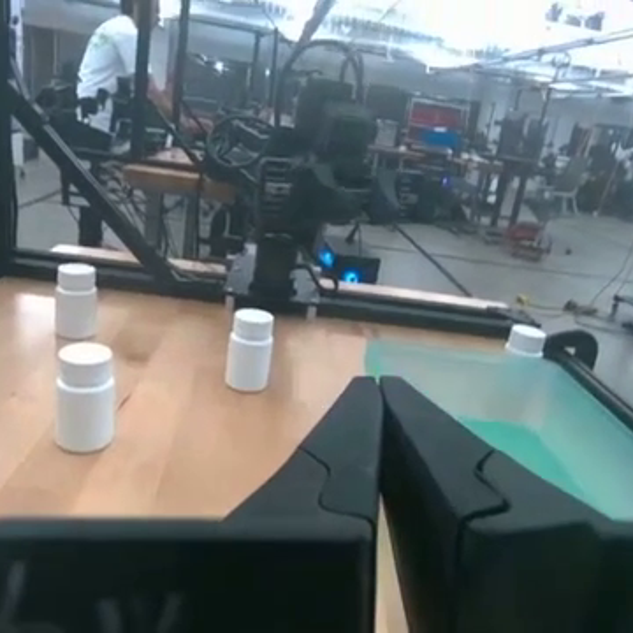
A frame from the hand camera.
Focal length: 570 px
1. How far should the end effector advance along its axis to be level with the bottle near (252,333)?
0.369 m
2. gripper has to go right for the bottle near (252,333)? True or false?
False
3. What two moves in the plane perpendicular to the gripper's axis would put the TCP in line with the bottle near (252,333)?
Left: 0.065 m / down: 0.136 m
